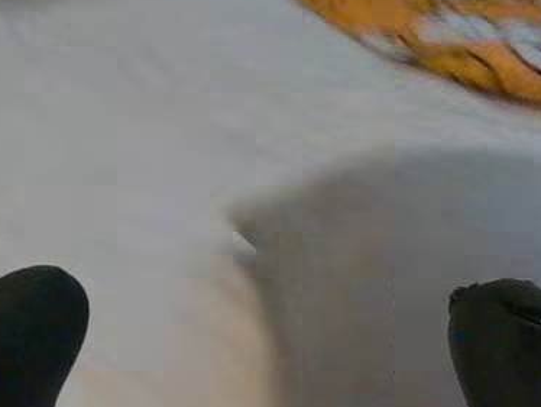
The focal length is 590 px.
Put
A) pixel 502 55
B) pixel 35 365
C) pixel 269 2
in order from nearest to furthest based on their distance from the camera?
pixel 35 365
pixel 502 55
pixel 269 2

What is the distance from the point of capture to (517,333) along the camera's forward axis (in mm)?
84

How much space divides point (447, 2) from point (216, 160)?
61.9 centimetres

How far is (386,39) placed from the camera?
0.851m

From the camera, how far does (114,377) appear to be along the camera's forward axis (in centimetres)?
35.3

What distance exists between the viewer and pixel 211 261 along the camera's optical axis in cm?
45.4

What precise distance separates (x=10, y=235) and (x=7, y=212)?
0.034 metres

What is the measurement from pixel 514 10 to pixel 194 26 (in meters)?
0.512

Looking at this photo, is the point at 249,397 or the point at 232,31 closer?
the point at 249,397

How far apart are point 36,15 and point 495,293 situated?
90.5cm

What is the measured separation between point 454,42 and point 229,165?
0.414m

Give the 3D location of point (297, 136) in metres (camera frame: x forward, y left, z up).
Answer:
(0.634, -0.027, 0.068)

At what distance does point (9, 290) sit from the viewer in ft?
0.281

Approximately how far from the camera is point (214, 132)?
0.628 metres

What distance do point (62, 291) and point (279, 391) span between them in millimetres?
286

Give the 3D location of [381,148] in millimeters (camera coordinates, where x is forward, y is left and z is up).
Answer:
(626, -111, 54)

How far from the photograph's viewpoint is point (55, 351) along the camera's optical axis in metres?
0.086

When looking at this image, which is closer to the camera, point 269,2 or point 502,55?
point 502,55

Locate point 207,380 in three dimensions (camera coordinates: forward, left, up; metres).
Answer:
(0.360, 0.039, -0.110)

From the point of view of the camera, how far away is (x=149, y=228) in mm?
481

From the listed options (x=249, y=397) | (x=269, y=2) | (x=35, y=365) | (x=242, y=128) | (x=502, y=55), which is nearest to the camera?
(x=35, y=365)

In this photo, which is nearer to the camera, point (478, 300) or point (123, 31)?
point (478, 300)

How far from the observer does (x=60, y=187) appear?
518mm
